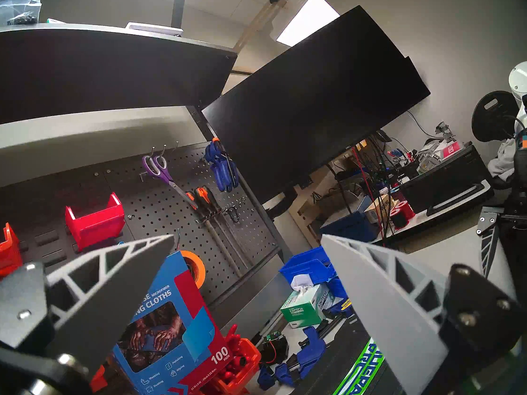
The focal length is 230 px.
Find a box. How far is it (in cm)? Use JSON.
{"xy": [303, 309], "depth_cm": 64.0}
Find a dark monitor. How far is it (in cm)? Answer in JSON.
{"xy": [334, 88], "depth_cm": 65.1}
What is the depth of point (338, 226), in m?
0.985
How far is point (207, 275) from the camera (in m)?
0.659
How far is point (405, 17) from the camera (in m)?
1.767
